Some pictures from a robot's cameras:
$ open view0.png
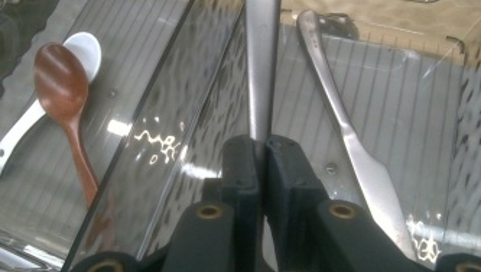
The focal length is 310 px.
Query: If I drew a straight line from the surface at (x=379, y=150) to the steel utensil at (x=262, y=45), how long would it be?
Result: ~16.7 cm
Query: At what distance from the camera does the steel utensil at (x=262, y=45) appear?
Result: ~8.5 cm
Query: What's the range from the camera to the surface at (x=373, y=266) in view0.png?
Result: ~5.4 cm
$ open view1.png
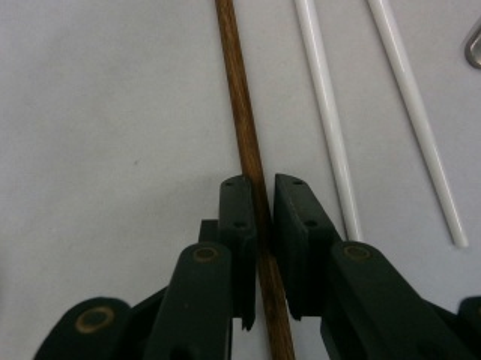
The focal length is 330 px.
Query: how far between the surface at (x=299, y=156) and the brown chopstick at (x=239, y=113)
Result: ~2.5 cm
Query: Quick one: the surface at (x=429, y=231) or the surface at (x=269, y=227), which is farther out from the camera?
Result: The surface at (x=429, y=231)
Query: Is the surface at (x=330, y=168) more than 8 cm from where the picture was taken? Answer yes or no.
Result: Yes
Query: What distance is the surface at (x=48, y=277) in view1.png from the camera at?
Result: ~10.4 cm
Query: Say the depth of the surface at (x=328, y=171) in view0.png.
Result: ~21.9 cm
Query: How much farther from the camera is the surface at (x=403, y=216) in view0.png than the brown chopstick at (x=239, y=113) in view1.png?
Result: 9.6 cm
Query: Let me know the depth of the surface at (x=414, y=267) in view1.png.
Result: ~11.6 cm
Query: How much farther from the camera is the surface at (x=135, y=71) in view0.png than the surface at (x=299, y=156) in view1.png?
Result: 15.2 cm
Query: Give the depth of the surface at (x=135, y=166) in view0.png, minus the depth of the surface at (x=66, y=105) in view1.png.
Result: 7.1 cm
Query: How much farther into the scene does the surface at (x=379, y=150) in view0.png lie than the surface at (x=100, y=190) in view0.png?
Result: ~6.9 cm
